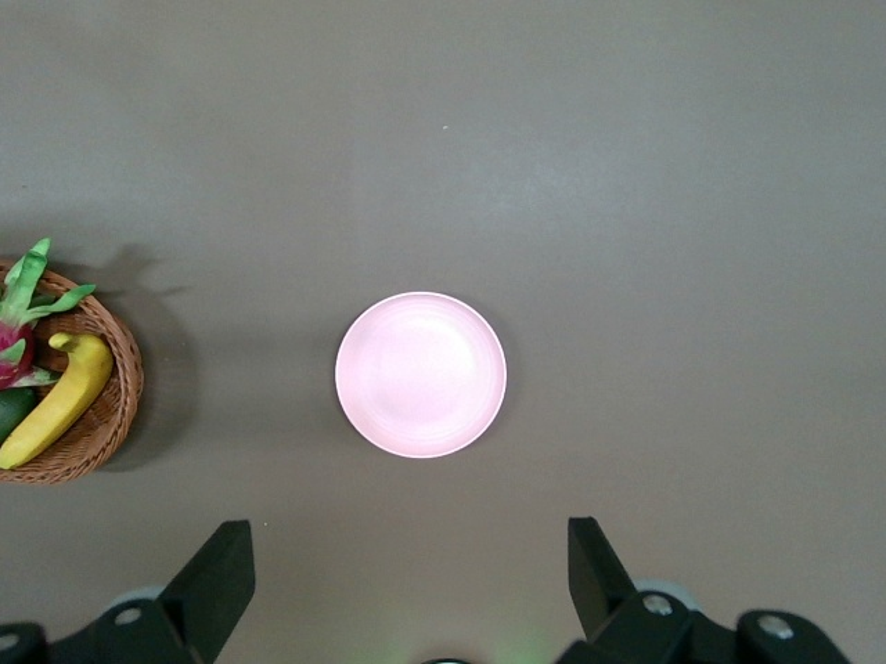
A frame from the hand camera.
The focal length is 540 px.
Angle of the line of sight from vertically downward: 9 degrees
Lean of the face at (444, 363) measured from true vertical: 89 degrees
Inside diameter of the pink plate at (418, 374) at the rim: 180 millimetres
